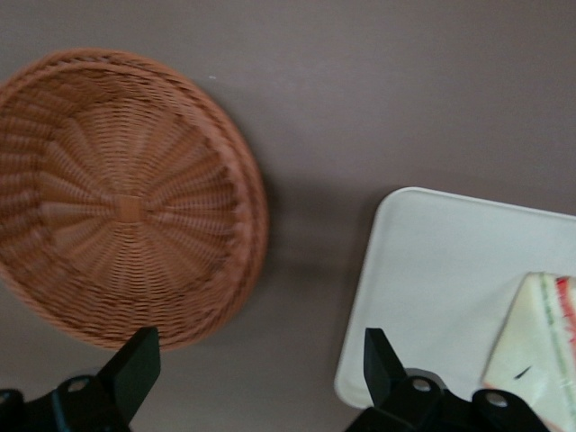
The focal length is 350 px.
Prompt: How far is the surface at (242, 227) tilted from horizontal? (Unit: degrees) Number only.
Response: 60

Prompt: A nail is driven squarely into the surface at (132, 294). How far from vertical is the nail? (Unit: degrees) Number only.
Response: 1

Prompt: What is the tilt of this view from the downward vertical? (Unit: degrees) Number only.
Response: 14

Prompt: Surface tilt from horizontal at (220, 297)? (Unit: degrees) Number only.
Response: 58

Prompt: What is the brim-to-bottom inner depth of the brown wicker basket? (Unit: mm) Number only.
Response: 47

